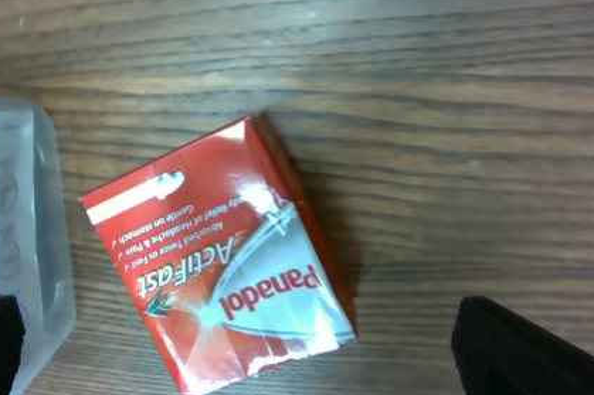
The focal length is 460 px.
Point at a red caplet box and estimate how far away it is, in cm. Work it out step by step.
Pixel: (209, 228)
Opposite edges: (171, 151), (272, 365)
Size in pixels = sqrt((272 - 171)**2 + (365 - 151)**2) = 237 px
Actual size ~ 8.1 cm
Depth = focal length * actual size / size in pixels = 460 * 8.1 / 237 = 15.7 cm
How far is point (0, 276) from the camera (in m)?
0.165
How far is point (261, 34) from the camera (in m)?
0.176
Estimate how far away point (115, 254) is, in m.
0.164
